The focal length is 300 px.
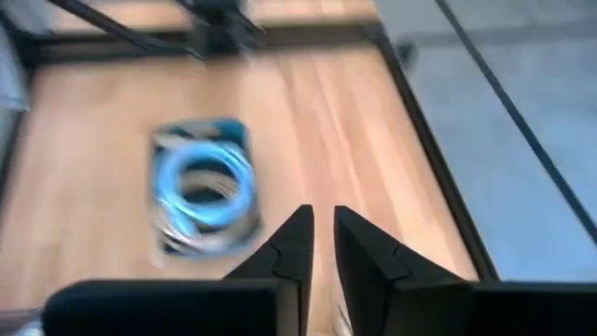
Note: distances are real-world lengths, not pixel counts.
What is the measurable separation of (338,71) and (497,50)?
1966mm

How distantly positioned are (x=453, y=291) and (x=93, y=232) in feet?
1.78

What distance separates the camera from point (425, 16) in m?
2.17

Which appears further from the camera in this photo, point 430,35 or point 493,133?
point 430,35

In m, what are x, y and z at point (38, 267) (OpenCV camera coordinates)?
(-0.371, 0.146, 0.432)

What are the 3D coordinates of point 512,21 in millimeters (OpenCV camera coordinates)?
(1592, -1061, 2216)

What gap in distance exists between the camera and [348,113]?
61.1 centimetres

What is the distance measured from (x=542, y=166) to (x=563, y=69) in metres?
0.88

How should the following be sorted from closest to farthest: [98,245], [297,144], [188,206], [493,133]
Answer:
[188,206] < [98,245] < [297,144] < [493,133]

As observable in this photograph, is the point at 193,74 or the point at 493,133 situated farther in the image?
the point at 493,133

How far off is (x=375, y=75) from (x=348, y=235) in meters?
0.64

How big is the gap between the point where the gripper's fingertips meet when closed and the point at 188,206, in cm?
31.9

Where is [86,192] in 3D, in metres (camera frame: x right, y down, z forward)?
(-0.343, 0.044, 0.489)

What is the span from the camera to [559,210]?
149.2cm

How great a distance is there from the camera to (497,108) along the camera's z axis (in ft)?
5.87

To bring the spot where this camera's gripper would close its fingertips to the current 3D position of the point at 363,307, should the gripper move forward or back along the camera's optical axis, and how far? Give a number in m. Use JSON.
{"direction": "back", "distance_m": 0.033}

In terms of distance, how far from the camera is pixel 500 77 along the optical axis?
191.9cm

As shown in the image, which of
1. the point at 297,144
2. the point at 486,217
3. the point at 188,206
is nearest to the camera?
the point at 188,206

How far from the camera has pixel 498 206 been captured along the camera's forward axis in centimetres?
147.3

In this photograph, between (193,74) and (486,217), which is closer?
(193,74)

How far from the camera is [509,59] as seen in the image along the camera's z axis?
6.600 ft

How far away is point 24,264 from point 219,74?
45.2 cm

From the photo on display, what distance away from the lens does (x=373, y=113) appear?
616 millimetres

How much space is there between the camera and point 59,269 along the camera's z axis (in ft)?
1.42

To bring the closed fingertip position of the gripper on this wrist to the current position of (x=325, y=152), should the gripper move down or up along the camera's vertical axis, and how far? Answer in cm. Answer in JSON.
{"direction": "up", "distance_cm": 4.3}

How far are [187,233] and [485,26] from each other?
2574 millimetres

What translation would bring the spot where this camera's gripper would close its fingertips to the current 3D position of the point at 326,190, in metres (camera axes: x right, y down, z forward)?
(0.040, 0.025, 0.416)
